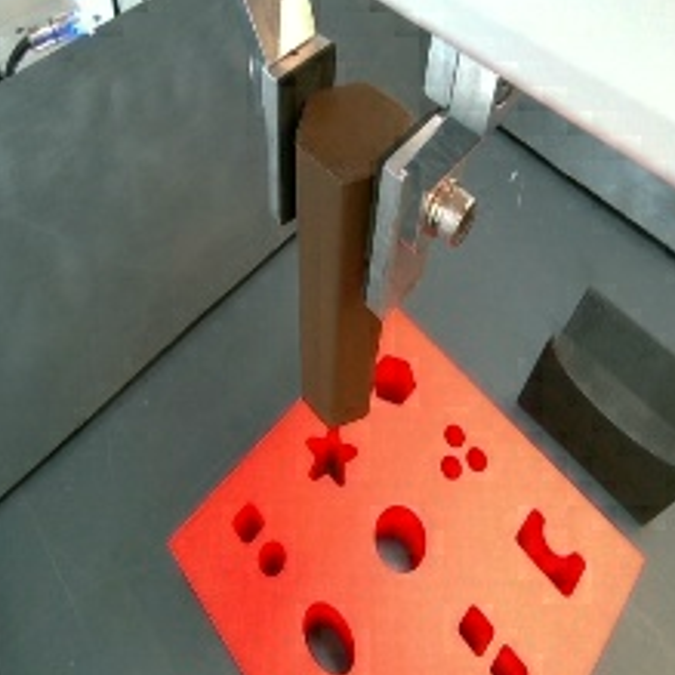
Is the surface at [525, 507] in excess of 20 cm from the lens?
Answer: Yes
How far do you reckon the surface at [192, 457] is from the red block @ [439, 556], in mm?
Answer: 209 mm
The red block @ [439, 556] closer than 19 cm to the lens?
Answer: No
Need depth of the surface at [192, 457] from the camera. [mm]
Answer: 405 mm
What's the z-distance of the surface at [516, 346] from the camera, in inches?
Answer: 18.5 in
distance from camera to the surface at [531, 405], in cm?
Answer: 43.0 cm
